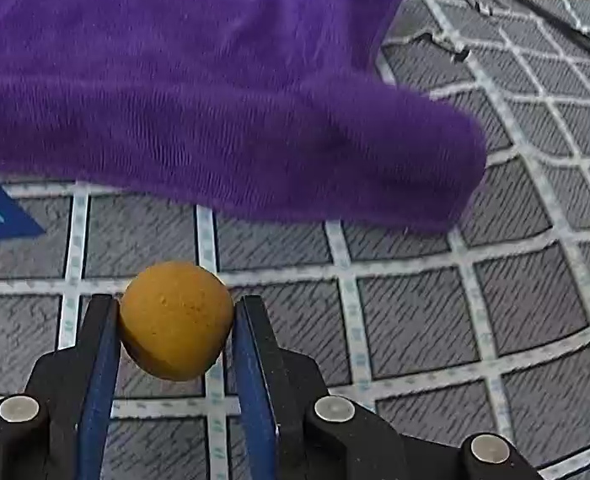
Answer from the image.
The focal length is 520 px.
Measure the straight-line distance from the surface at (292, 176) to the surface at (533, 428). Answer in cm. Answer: 11.1
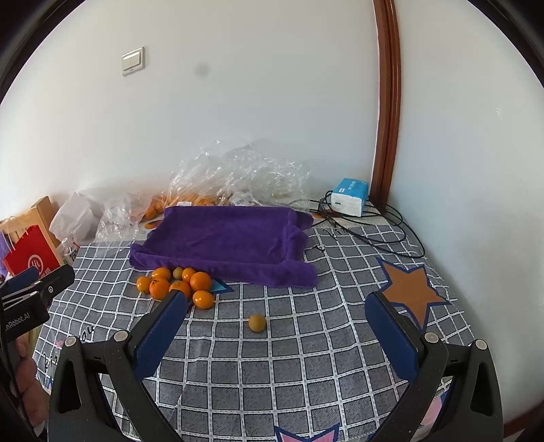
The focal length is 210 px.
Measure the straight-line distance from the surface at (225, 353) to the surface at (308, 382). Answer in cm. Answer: 12.2
